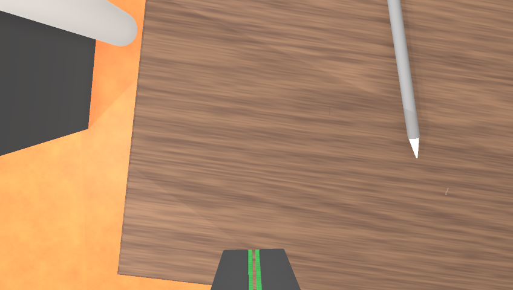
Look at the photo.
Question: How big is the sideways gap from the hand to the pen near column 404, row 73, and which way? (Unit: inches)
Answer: 4.7 inches to the right

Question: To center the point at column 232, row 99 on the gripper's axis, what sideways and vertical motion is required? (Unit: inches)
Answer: 0.5 inches to the left, 1.7 inches up

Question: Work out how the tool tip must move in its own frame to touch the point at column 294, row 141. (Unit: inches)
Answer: 1.4 inches to the right, 0.3 inches up, 7.8 inches forward

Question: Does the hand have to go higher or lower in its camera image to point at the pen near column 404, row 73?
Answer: up

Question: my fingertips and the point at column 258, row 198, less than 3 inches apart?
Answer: no

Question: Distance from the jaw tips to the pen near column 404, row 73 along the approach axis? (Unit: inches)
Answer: roughly 7.6 inches

